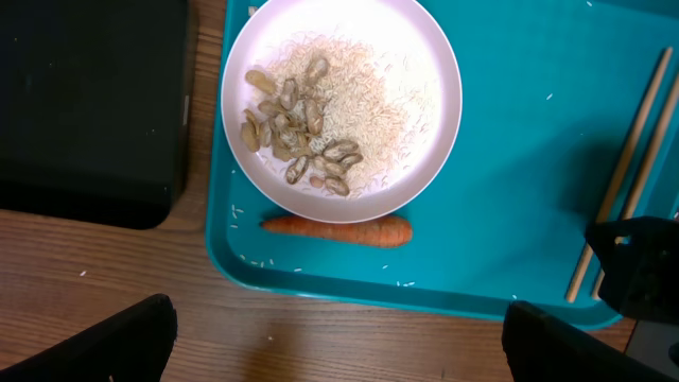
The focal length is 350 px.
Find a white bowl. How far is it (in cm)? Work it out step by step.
Pixel: (404, 30)
Opposite edges: (222, 111), (460, 111)
Size in the image = 460 - 222 = 238 px
Physical size: about 18.8 cm
Distance = focal length * physical size / size in the image = 350 * 18.8 / 238 = 27.6 cm
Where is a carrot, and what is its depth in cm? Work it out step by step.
Pixel: (385, 232)
Opposite edges: (271, 232), (412, 232)
Size in the image = 412 - 271 = 141 px
Physical size: about 12.1 cm
Distance = focal length * physical size / size in the image = 350 * 12.1 / 141 = 30.0 cm
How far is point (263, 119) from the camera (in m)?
0.275
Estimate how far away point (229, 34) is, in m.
0.256
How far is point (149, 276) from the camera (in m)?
0.314
